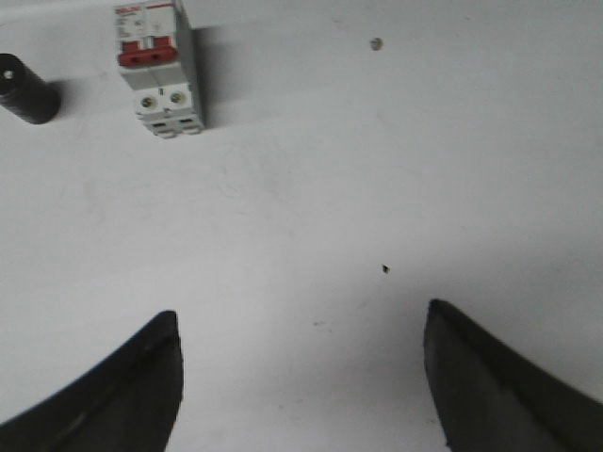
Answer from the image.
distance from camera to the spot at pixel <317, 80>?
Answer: About 337 mm.
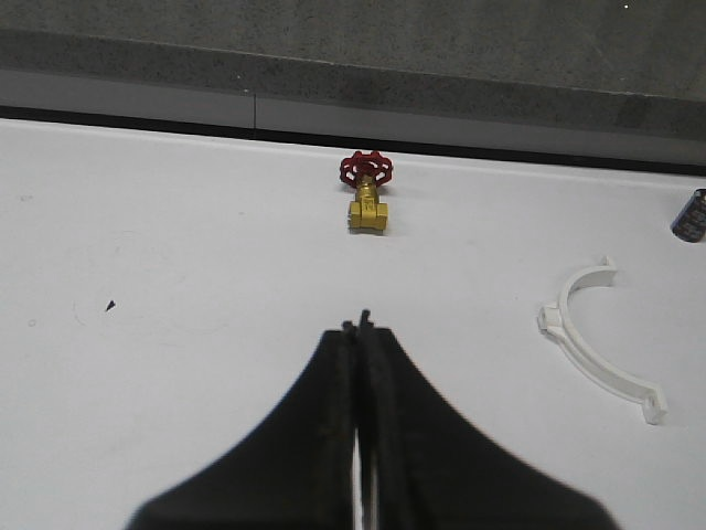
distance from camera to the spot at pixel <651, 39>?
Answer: About 594 mm.
